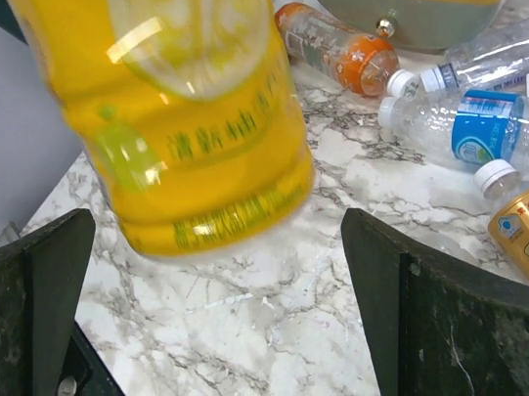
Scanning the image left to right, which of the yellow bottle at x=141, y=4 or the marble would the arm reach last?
The marble.
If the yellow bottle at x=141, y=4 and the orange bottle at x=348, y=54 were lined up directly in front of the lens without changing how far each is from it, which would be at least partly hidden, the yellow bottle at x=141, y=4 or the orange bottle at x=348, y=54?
The orange bottle.
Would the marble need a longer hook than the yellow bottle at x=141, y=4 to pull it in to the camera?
Yes.
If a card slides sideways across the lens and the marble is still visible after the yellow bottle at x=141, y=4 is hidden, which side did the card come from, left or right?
Left.
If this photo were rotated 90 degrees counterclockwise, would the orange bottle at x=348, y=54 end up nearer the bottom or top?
Top.
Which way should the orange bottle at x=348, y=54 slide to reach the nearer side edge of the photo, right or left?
Right.
